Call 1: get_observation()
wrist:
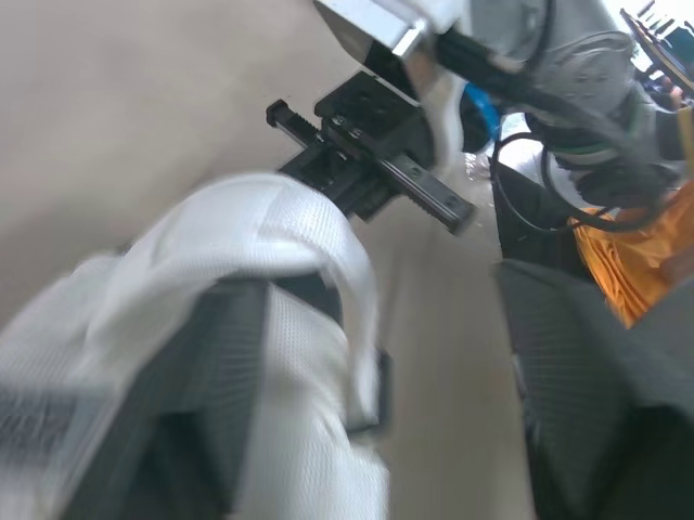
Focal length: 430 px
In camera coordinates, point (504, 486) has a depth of 20 cm.
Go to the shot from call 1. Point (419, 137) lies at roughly 17 cm from the camera.
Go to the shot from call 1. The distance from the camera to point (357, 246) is 12 cm.
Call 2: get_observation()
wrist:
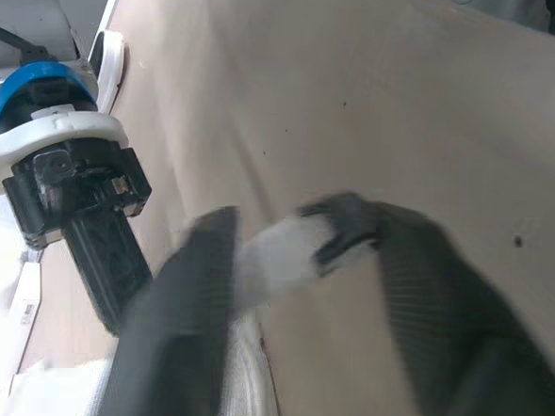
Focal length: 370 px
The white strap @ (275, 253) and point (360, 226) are 2 cm apart.
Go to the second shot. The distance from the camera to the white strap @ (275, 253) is 9 cm.
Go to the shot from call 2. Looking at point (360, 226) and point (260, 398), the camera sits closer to point (360, 226).
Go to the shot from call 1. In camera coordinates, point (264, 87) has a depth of 27 cm.
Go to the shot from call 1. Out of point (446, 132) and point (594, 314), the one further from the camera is point (446, 132).
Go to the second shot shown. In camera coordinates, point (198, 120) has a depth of 23 cm.
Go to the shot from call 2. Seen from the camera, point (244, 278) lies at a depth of 9 cm.
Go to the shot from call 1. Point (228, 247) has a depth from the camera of 10 cm.
